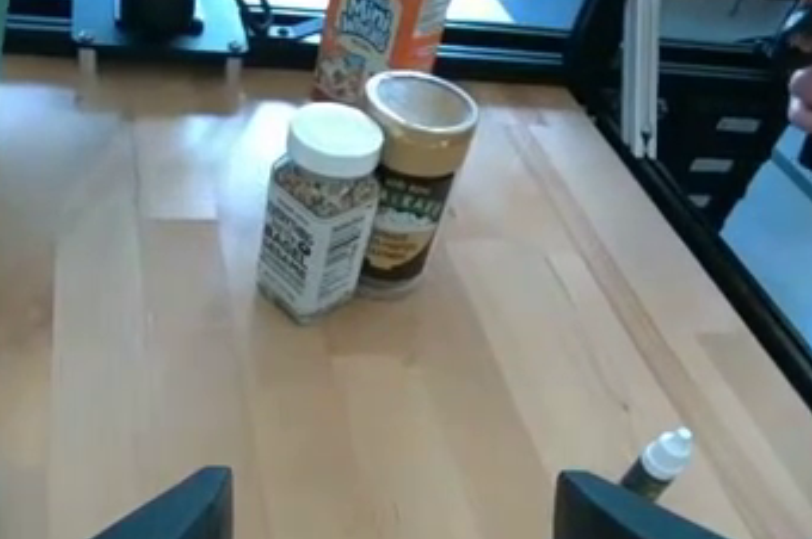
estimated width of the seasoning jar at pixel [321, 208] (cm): 5
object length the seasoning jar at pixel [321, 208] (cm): 11
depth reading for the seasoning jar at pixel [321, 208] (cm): 37
